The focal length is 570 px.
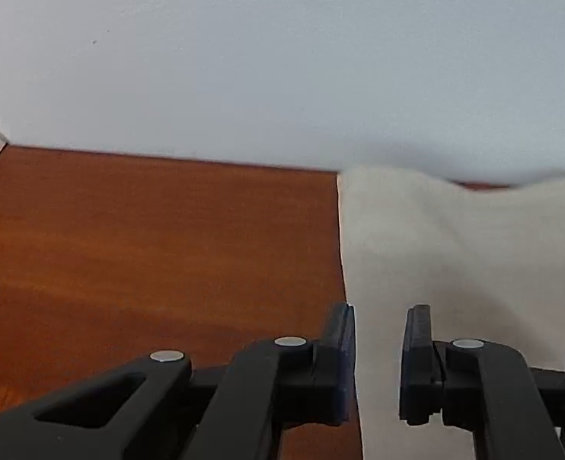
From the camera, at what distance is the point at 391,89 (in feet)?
0.892

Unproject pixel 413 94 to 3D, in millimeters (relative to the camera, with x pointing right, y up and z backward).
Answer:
(65, 68, -271)

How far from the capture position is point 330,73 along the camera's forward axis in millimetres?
272

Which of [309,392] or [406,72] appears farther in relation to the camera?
[406,72]

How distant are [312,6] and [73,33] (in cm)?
13.5

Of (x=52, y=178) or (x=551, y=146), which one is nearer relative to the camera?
(x=551, y=146)

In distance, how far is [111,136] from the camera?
0.341 metres

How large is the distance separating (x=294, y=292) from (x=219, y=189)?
8.3cm

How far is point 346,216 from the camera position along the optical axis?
0.969 ft

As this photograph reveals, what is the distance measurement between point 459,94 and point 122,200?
0.669 feet

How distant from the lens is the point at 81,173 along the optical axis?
1.145 ft

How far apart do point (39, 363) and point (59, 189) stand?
0.119 metres

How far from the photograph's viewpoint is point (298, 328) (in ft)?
0.891

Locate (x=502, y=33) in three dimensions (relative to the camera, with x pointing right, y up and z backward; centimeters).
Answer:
(9.9, 9.0, -23.1)

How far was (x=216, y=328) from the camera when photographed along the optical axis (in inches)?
10.89

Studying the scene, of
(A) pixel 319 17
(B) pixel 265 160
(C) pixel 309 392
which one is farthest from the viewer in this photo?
(B) pixel 265 160

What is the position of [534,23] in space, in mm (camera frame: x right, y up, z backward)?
(112, 93, -223)

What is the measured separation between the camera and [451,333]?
25.5 centimetres

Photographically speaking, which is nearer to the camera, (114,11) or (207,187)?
(114,11)

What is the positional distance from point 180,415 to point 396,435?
16.6 centimetres

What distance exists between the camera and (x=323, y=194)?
1.047 feet

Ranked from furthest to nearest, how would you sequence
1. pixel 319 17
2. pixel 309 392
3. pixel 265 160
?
pixel 265 160 → pixel 319 17 → pixel 309 392

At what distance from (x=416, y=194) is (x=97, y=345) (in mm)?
190
